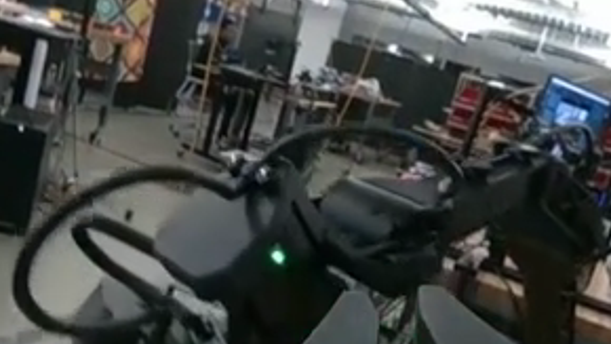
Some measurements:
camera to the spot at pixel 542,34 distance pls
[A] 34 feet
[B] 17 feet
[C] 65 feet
[B]
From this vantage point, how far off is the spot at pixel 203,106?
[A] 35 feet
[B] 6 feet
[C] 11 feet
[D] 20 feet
[D]
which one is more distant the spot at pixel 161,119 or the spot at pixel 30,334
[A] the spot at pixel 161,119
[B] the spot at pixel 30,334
[A]
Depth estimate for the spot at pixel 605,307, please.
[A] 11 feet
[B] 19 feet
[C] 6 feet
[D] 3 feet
[C]
